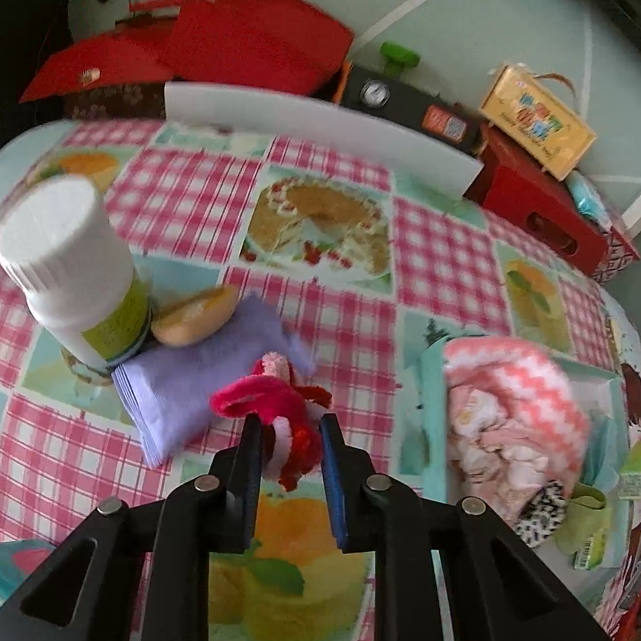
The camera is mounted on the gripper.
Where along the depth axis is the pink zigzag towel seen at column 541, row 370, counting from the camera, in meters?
about 0.142 m
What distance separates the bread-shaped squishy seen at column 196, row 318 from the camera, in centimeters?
about 15.7 cm
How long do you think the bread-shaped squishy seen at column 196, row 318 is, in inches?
about 2.0 in
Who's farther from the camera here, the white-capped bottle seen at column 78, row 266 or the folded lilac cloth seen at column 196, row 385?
the folded lilac cloth
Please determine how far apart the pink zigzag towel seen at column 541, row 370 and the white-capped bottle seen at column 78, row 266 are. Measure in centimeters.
about 23.7 cm
